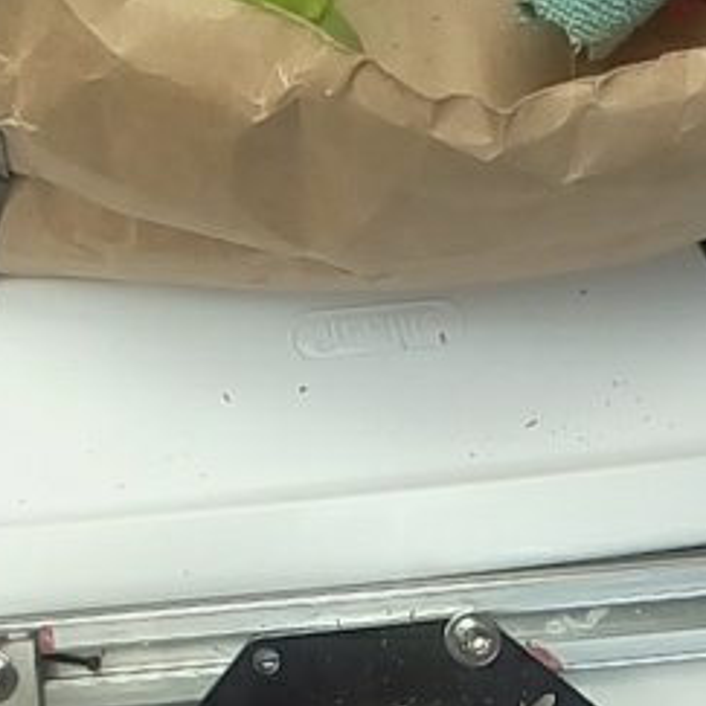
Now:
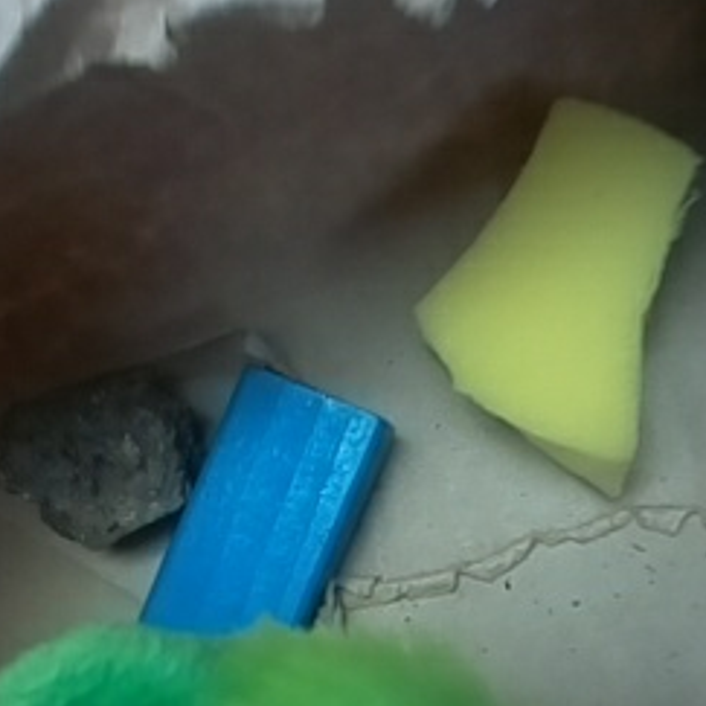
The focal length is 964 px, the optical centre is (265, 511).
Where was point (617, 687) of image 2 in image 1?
[396, 31]
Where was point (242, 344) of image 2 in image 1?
out of view
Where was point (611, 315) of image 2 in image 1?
out of view
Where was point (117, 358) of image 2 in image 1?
out of view
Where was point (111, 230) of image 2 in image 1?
out of view
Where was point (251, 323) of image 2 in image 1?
out of view
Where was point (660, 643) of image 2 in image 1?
[429, 9]
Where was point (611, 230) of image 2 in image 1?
out of view
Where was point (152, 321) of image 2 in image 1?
out of view
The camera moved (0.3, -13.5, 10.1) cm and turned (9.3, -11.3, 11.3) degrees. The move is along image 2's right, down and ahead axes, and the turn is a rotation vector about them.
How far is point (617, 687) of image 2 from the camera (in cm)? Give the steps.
Same point in image 1: (396, 31)
Lens distortion: too large to triangulate
Estimated depth ≈ 17.6 cm
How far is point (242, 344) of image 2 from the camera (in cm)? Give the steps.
Same point in image 1: out of view, so can't triangulate
Estimated depth ≈ 18.7 cm
